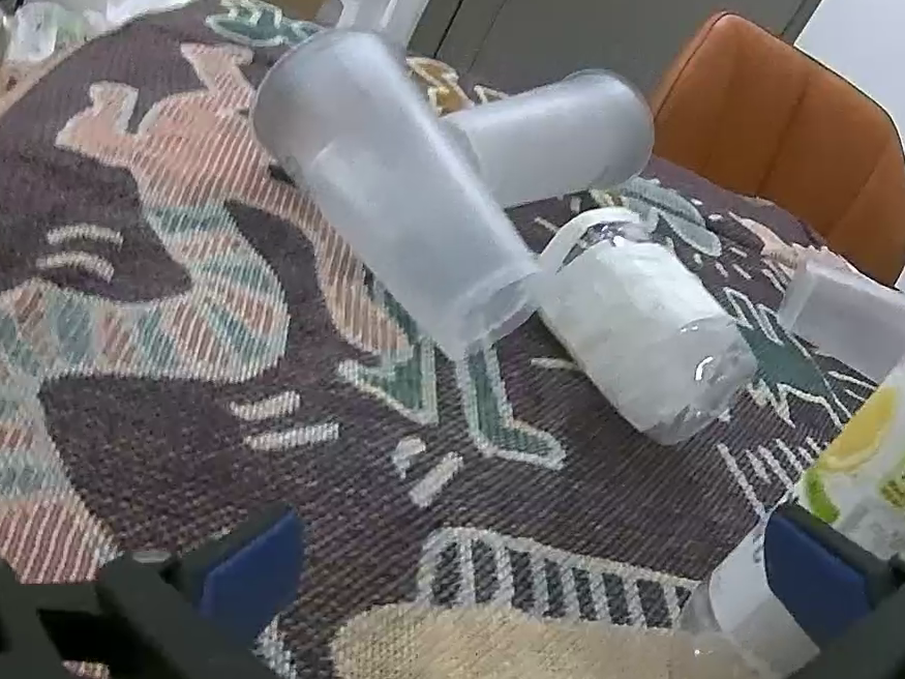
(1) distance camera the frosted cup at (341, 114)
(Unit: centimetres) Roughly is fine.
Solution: about 31 cm
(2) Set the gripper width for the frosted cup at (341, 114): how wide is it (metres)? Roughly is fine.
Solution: about 0.06 m
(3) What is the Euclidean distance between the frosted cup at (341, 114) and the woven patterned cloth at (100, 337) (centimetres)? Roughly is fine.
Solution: about 14 cm
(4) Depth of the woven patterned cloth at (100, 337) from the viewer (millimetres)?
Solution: about 236 mm
